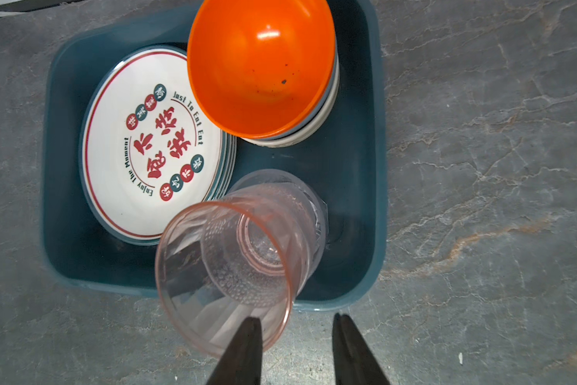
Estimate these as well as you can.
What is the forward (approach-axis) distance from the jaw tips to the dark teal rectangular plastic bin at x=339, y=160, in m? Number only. 0.18
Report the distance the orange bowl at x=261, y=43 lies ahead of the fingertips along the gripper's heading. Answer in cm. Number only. 17
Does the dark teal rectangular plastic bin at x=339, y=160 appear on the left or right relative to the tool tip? right
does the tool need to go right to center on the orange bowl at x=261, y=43 no
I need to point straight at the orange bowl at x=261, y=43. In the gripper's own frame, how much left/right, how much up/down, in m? left by 0.02, up by 0.08
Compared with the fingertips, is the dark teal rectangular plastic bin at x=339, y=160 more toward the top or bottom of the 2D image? top
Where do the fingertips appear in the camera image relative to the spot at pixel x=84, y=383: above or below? above
